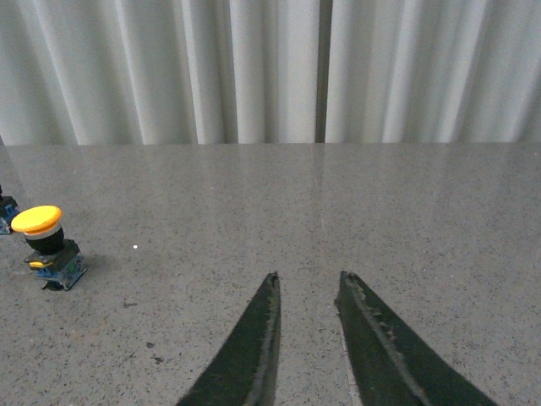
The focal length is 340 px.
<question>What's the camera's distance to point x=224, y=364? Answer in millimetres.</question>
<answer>64 millimetres</answer>
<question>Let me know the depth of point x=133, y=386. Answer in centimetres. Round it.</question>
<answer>24 centimetres</answer>
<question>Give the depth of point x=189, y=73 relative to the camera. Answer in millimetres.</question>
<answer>657 millimetres</answer>
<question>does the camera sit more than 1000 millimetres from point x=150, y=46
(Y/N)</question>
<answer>N</answer>
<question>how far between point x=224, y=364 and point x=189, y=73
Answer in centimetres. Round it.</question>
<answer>68 centimetres</answer>
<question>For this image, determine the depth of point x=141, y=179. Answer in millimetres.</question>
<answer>541 millimetres</answer>
